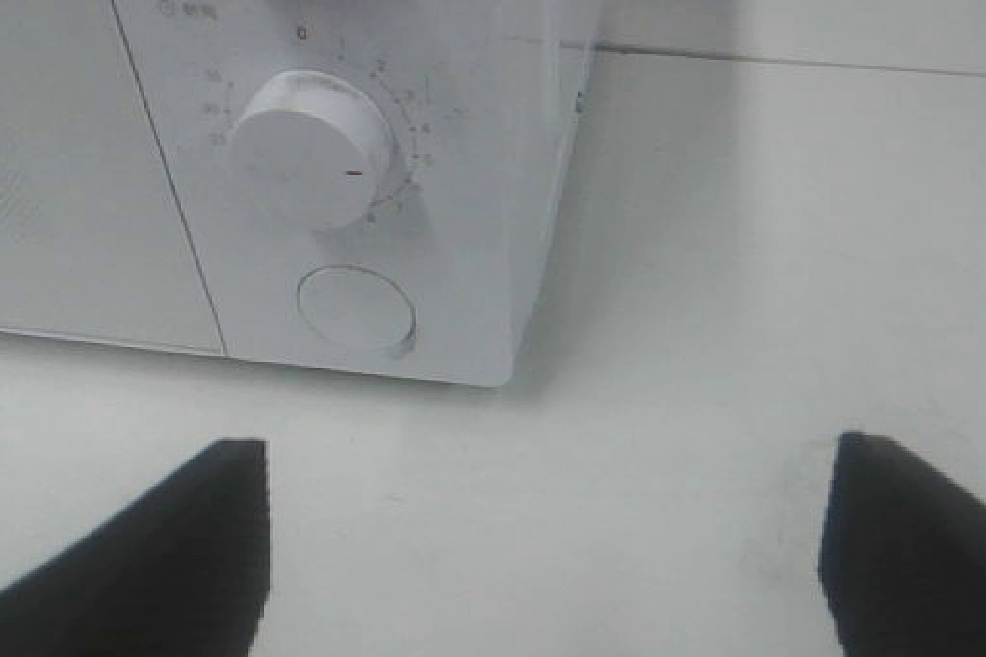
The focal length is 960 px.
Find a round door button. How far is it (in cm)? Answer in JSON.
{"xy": [357, 311], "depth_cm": 28.7}
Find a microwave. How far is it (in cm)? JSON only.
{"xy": [259, 76], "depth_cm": 23.6}
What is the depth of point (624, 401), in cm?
32.2
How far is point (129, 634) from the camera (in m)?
0.082
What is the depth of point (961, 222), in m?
0.399
